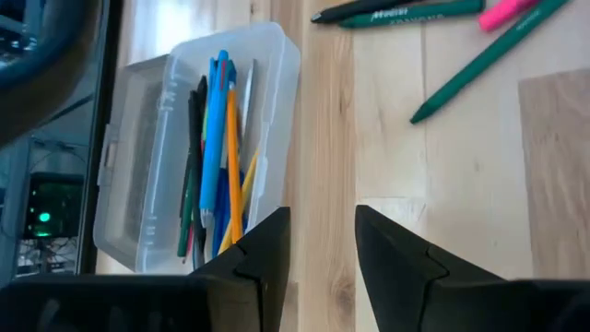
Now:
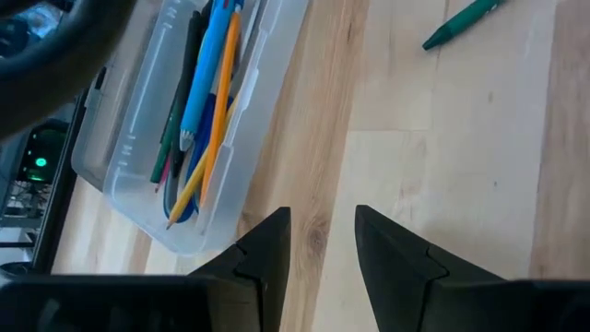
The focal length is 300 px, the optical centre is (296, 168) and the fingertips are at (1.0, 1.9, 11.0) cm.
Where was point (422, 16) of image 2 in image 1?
[404, 91]
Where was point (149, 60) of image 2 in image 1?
[158, 145]
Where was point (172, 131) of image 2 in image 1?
[191, 206]
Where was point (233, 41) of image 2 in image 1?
[234, 118]
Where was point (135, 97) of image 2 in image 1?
[150, 181]
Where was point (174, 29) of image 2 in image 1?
[175, 112]
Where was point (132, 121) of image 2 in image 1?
[151, 202]
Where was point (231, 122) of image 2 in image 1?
[251, 208]
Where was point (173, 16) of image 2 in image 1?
[173, 98]
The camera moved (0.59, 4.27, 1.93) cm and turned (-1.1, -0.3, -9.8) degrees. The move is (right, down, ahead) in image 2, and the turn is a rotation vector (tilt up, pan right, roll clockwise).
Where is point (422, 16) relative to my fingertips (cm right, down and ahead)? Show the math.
In image 1: (404, 91)
Lens distortion: small
Corrected for the turn = (404, 91) rotated by (1.1, 0.3, 9.8) degrees = (418, 105)
Shift in y = 105 − 16 = 89 px
Pixels from centre = 105 − 168 = -63 px
Depth = (focal length × move down − pixels from centre × move ahead) ÷ shift = (300 × 4.27 − (-63) × 1.93) ÷ 89 = (1281 − (-121.59)) ÷ 89 = 1402.59 ÷ 89 = 15.8 cm
Right of the camera ≈ 6.7 cm
Down from the camera ≈ -8.2 cm
Offset = (right, down, depth) − fingertips = (6.7, -8.2, 15.8) − (1.0, 1.9, 11.0) = (5.7, -10.1, 4.8) cm
Between the fingers? no
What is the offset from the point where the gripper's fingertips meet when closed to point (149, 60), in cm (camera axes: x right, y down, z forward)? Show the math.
In image 1: (158, 145)
Lens distortion: small
Corrected for the turn = (158, 145) rotated by (1.1, 0.3, 9.8) degrees = (166, 116)
Shift in y = 116 − 60 = 56 px
Pixels from centre = 116 − 168 = -52 px
Depth = (focal length × move down − pixels from centre × move ahead) ÷ shift = (300 × 4.27 − (-52) × 1.93) ÷ 56 = (1281 − (-100.36)) ÷ 56 = 1381.36 ÷ 56 = 24.7 cm
Right of the camera ≈ -12.2 cm
Down from the camera ≈ -9.0 cm
Offset = (right, down, depth) − fingertips = (-12.2, -9.0, 24.7) − (1.0, 1.9, 11.0) = (-13.2, -10.9, 13.7) cm
Between the fingers? no
